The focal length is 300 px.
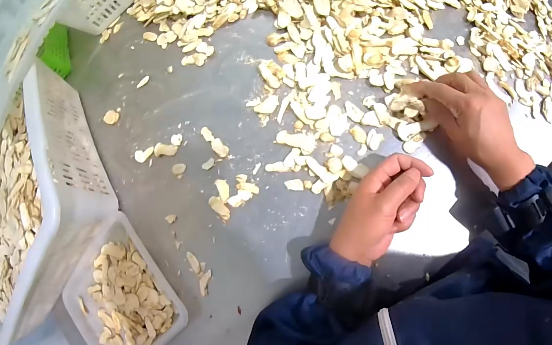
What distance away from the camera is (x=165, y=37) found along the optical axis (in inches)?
18.68

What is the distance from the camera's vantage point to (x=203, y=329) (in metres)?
0.399

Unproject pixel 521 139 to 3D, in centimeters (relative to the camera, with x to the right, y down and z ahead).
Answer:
(35.1, -6.2, 33.0)

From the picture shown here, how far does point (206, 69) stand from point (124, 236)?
0.291 meters

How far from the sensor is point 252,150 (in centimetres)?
41.6

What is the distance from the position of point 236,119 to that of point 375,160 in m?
0.202

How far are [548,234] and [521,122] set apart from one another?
18.7 centimetres

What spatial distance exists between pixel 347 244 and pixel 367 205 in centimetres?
4.9

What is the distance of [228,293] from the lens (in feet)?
1.303

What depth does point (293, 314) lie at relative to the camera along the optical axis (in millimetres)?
317

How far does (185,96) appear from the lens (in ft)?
1.484

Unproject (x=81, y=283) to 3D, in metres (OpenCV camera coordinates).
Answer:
(-0.375, 0.182, 0.445)

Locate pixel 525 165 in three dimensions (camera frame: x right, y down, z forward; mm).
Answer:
(276, -17, 253)

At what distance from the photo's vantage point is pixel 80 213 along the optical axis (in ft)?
1.178

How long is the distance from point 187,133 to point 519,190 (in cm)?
44.8

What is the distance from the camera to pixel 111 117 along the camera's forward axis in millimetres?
479

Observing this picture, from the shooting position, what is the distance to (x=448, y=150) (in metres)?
0.359
